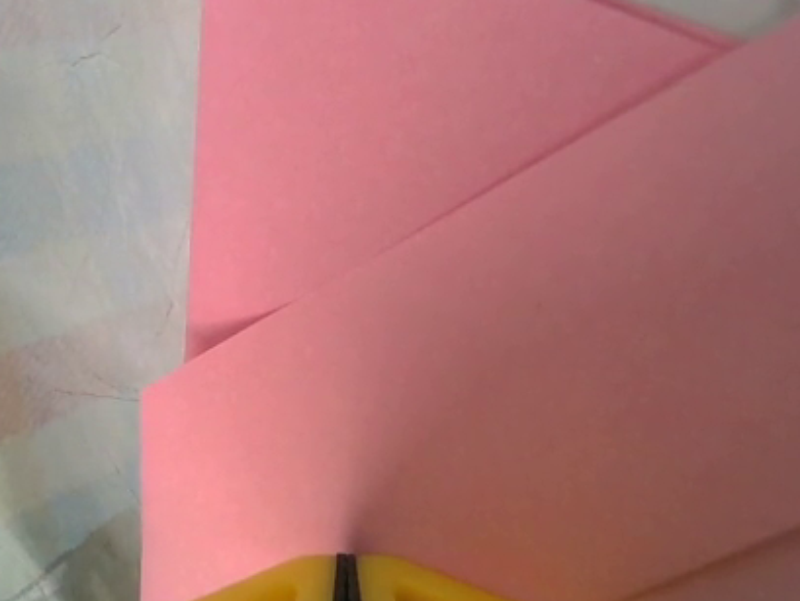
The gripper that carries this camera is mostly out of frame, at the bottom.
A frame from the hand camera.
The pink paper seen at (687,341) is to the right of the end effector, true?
Yep

